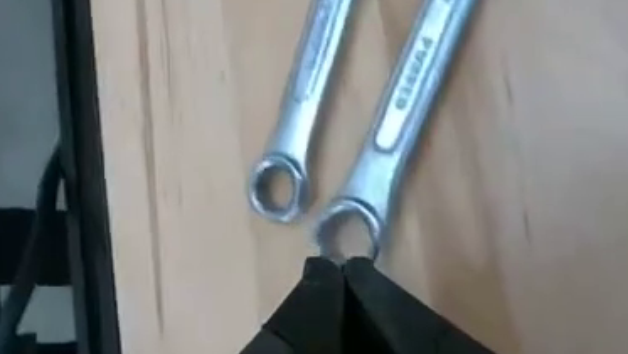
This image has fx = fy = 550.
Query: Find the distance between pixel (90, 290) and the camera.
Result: 166 millimeters
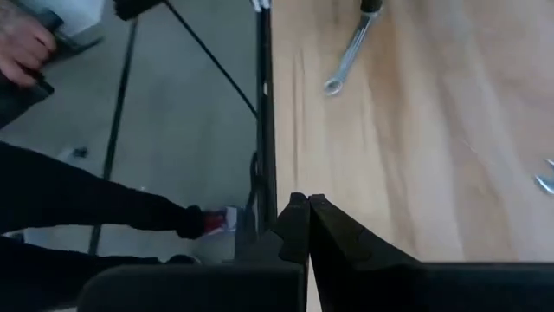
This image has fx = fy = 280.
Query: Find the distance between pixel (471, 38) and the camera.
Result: 232 millimeters
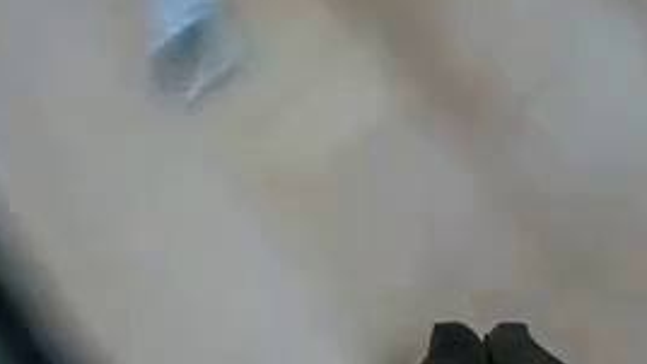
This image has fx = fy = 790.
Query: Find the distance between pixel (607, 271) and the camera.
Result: 150 millimeters
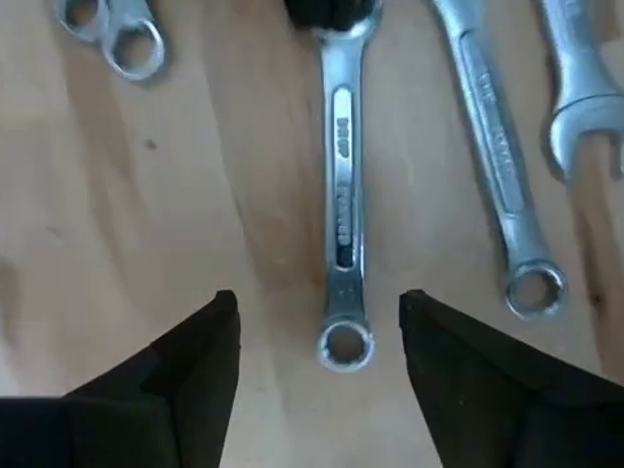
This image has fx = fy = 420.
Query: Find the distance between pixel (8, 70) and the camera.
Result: 123 millimeters
